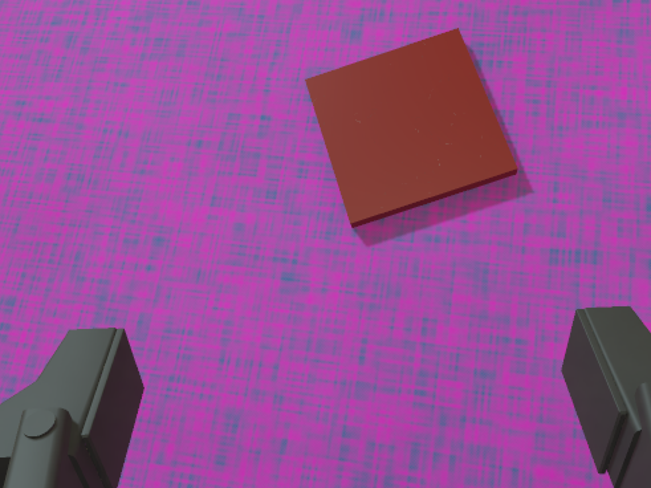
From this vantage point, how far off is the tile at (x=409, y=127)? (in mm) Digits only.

186

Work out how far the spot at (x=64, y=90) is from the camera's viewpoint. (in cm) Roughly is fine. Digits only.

21

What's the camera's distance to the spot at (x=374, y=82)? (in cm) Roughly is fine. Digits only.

19

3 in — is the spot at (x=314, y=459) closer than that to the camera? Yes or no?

No.

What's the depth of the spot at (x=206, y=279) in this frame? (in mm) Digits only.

188

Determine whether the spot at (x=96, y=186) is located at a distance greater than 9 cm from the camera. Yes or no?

Yes.

